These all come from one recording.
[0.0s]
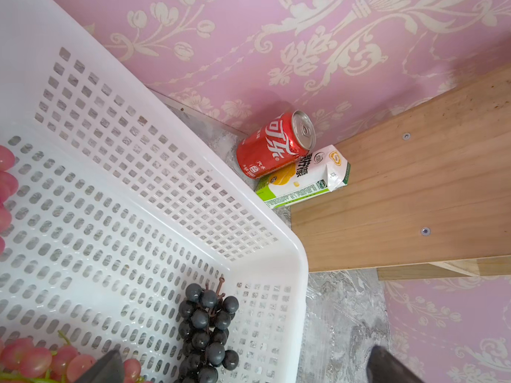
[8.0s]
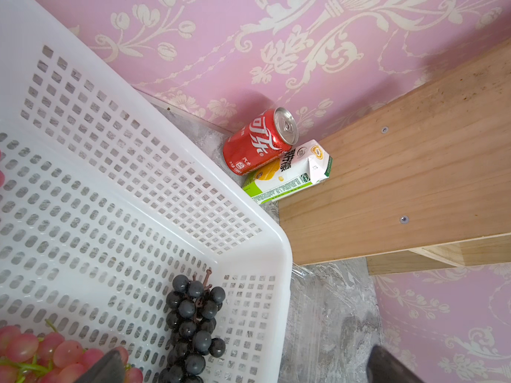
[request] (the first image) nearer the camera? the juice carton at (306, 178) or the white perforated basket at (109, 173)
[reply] white perforated basket
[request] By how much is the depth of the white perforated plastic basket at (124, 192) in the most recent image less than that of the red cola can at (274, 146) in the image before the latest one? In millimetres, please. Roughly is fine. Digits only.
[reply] 66
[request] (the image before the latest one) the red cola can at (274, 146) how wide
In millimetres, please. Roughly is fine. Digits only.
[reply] 61
